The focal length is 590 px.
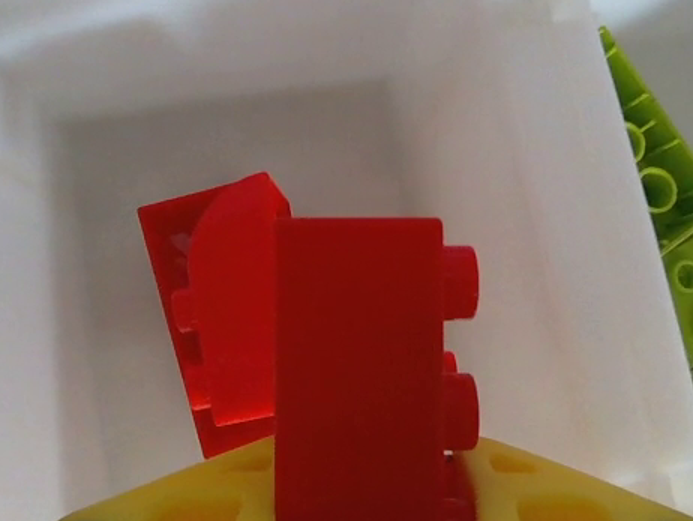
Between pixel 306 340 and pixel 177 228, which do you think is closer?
pixel 306 340

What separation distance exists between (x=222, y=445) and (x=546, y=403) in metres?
0.076

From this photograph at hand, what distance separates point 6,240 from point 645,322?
0.423 ft

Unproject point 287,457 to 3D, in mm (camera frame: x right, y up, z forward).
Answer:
(-7, -22, 66)

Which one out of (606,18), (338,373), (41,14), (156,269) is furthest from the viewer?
(606,18)

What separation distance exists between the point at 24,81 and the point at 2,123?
18mm

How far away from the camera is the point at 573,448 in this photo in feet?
0.343

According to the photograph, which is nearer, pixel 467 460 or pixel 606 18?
pixel 467 460

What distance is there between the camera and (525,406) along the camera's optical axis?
12.5 cm

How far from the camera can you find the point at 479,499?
0.071 m

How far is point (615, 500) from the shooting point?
0.069 metres

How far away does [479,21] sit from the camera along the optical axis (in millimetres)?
111

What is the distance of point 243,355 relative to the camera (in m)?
0.116

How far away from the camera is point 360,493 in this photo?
0.066 m

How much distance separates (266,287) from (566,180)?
60 millimetres

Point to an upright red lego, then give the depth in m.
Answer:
[359, 382], 0.066 m

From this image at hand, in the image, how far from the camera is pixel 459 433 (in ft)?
0.239

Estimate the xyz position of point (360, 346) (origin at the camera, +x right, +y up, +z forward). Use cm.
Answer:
(0.2, -1.0, 6.6)
